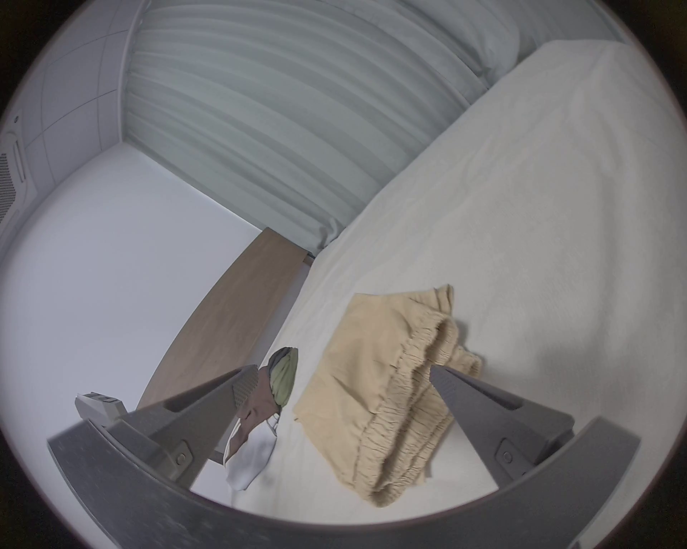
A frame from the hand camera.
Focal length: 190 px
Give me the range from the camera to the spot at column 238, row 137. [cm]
approximately 89.2 centimetres
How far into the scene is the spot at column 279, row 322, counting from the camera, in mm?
approximately 1110 millimetres
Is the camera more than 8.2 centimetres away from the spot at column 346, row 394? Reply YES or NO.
YES
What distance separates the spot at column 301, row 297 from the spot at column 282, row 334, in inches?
approximately 9.3 inches
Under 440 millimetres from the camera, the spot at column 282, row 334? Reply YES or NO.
NO
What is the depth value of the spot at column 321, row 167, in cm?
approximately 95.3 centimetres
